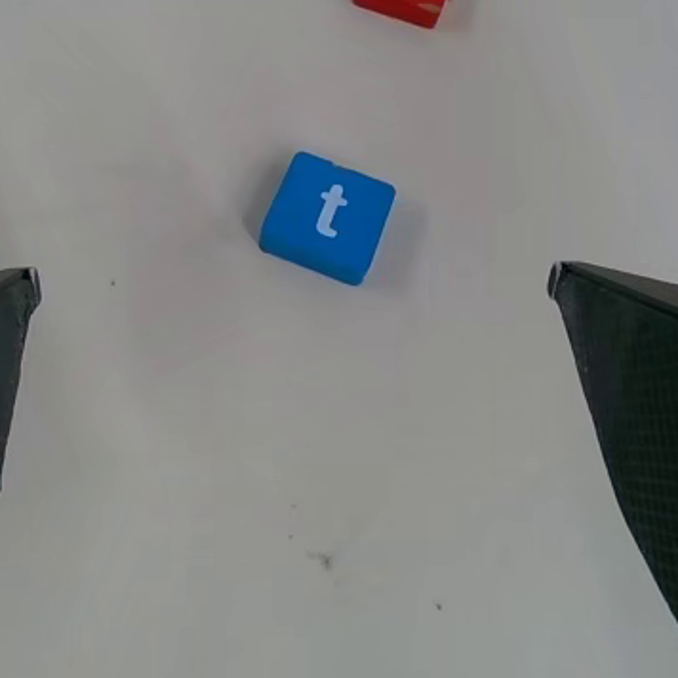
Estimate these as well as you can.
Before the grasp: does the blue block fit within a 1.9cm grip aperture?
no
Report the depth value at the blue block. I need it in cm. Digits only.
21.3
